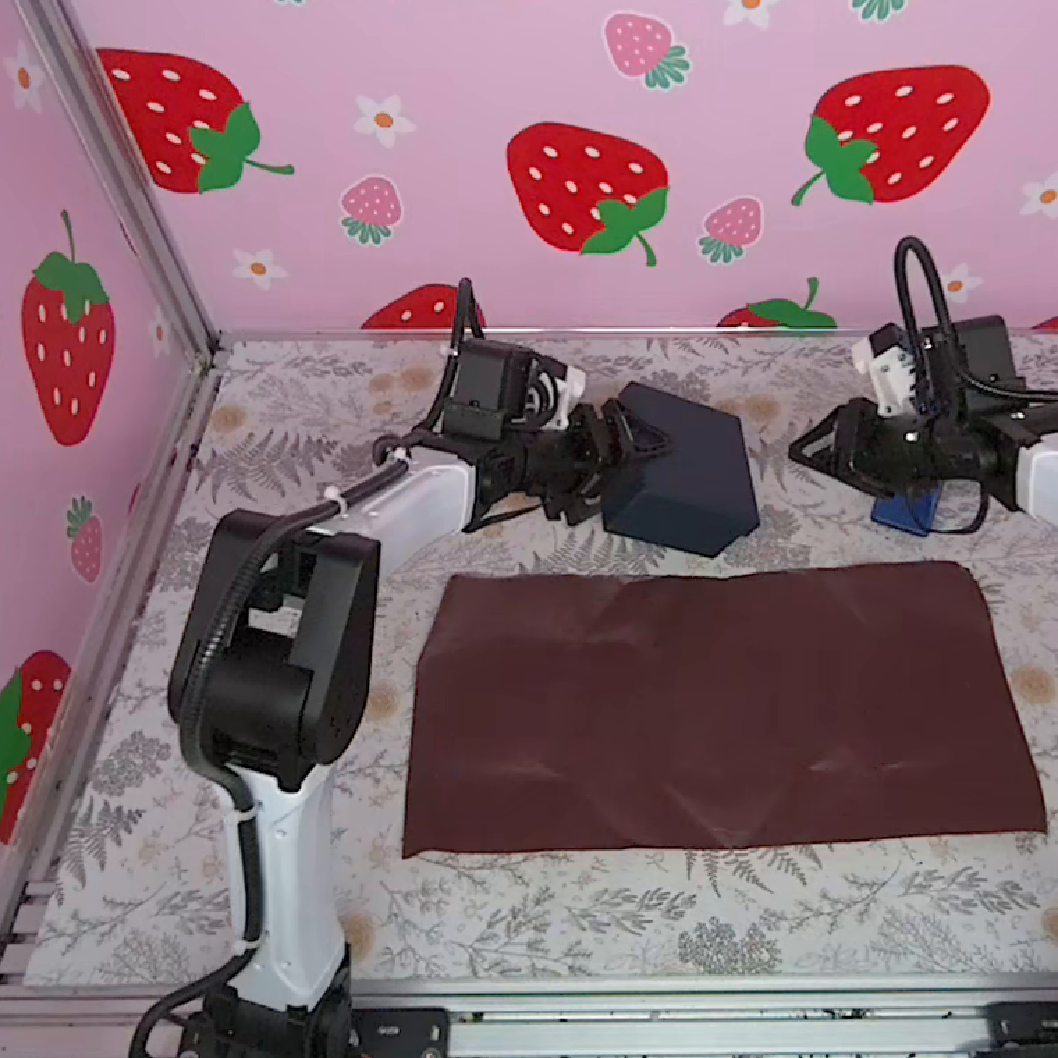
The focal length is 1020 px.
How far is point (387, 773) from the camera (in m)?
0.902
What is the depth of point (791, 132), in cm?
107.0
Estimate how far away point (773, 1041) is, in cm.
77.1
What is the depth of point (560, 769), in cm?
89.8
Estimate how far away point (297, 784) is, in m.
0.563
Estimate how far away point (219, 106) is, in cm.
103.7
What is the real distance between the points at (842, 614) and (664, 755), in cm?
22.5
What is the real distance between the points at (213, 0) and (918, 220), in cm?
75.6
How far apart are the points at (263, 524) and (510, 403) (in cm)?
30.0
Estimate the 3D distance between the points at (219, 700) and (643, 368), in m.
0.742
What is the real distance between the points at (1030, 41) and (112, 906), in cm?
113.4
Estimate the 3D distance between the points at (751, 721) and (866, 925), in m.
0.189
